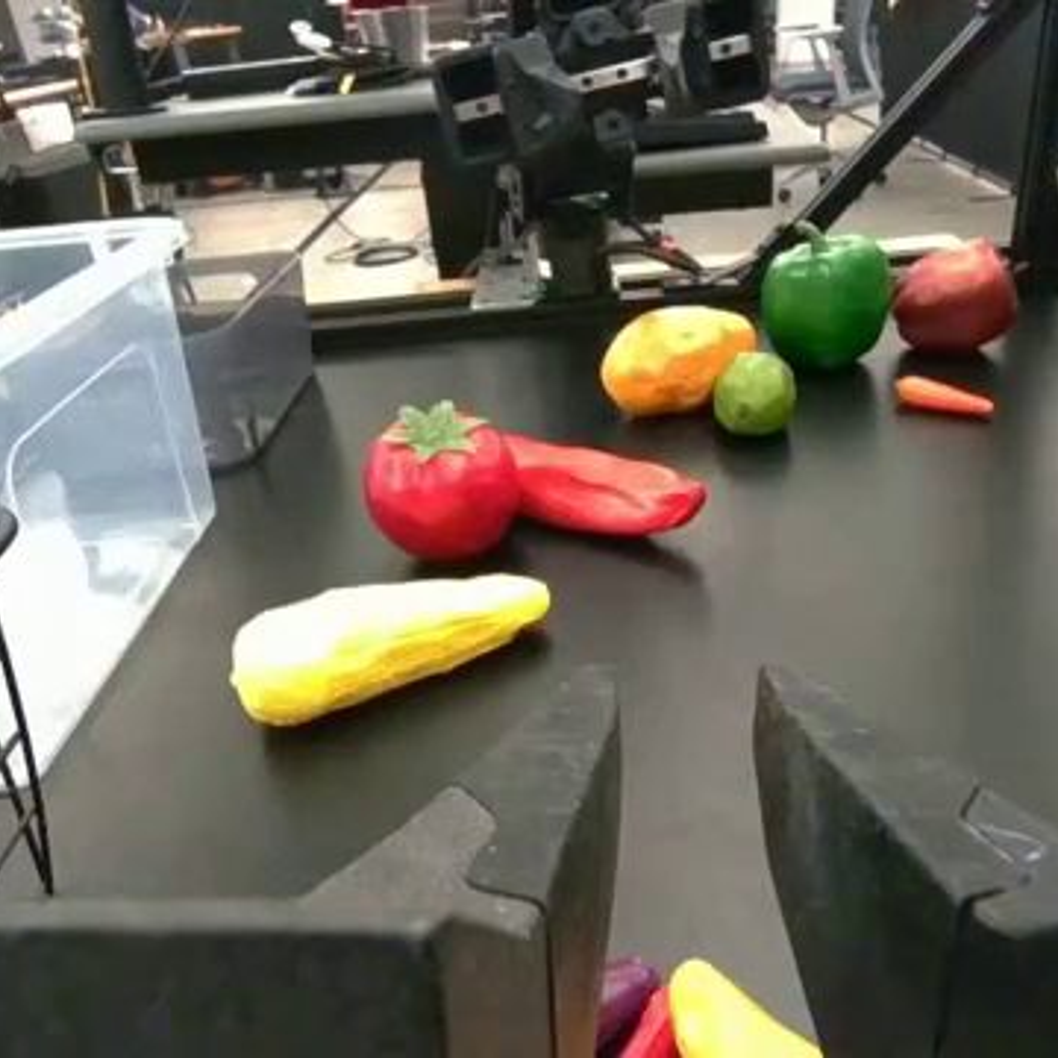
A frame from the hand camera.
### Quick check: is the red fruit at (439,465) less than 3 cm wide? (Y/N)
N

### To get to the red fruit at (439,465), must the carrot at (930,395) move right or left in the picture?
left

